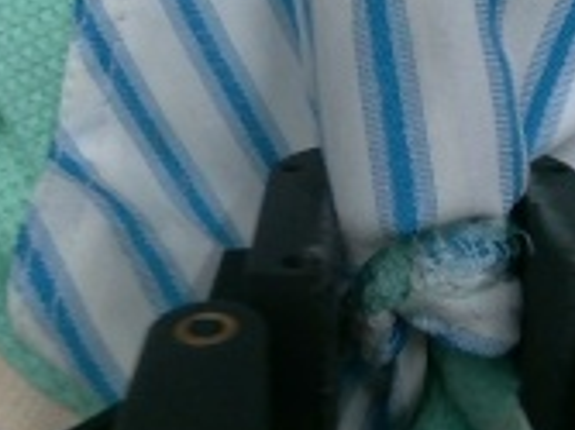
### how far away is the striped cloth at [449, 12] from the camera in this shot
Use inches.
Depth: 3.3 in.

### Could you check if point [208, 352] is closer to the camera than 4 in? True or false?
true

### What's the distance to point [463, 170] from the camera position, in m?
I'd say 0.084 m.

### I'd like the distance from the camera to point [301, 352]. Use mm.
It's roughly 74 mm from the lens.

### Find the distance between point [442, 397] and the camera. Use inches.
3.6 in, roughly.

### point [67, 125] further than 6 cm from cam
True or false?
true

